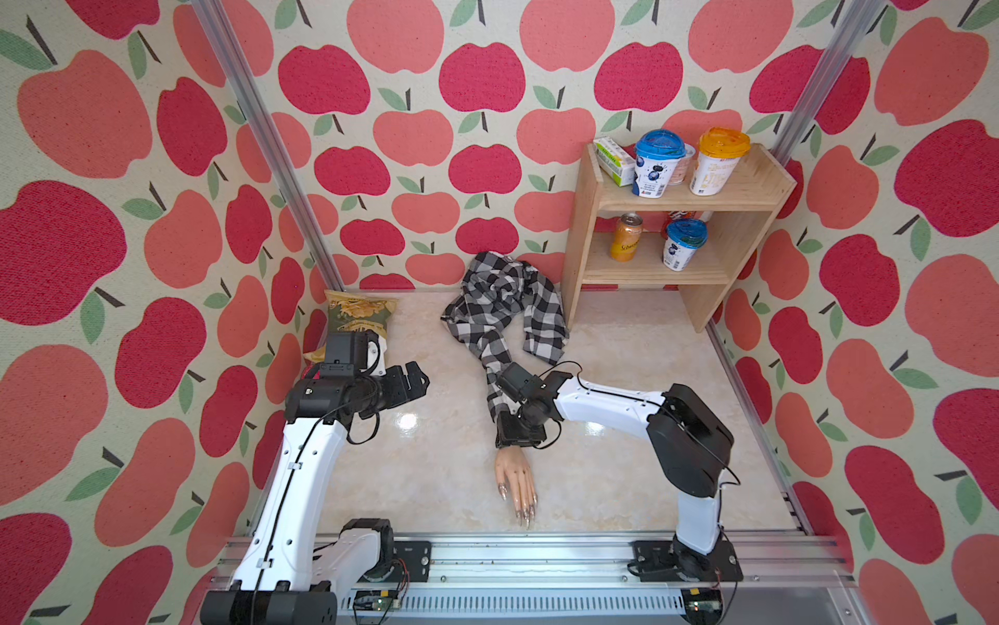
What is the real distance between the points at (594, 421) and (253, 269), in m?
0.792
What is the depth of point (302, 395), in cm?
49.3
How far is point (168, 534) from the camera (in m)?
0.638
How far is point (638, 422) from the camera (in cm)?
52.6
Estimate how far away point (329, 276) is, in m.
1.195
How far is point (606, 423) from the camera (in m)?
0.594
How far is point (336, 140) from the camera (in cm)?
90.7
